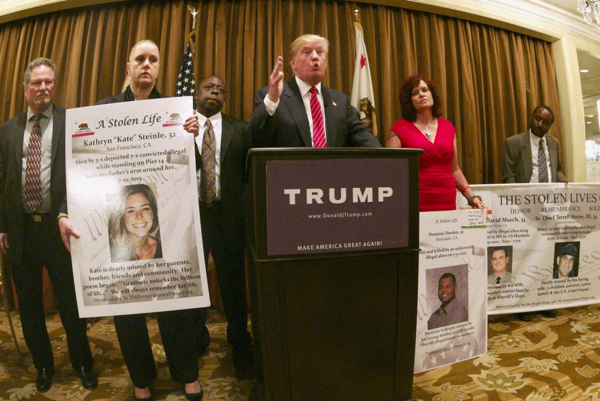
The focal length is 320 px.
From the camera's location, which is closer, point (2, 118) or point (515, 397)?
point (515, 397)

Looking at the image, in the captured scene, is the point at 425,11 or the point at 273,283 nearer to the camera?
the point at 273,283

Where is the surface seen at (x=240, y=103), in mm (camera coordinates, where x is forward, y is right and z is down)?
(2721, -503, -817)

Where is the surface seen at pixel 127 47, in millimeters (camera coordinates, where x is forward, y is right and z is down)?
(2809, -1506, -1329)

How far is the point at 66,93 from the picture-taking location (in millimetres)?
2787

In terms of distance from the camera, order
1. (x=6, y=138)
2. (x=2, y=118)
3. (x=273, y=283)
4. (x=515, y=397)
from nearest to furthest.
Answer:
(x=273, y=283)
(x=515, y=397)
(x=6, y=138)
(x=2, y=118)

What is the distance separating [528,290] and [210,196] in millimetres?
2134

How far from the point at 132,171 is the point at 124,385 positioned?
1.07m

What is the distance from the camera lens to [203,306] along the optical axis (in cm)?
113

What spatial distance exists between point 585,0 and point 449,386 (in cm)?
335

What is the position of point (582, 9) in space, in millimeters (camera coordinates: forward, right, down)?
(3199, 2810, -1893)

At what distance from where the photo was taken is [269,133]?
140cm

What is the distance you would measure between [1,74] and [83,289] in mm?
3100

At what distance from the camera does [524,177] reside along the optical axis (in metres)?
2.67

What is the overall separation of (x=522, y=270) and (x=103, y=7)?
3.93 metres

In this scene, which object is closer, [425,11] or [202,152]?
[202,152]

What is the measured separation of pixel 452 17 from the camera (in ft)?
10.6

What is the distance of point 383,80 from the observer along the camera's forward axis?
9.57 feet

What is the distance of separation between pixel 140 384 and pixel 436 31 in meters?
3.56

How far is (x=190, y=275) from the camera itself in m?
1.13

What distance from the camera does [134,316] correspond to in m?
1.30

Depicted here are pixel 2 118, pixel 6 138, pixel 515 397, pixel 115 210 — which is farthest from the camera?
pixel 2 118

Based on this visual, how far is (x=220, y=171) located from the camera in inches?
66.4
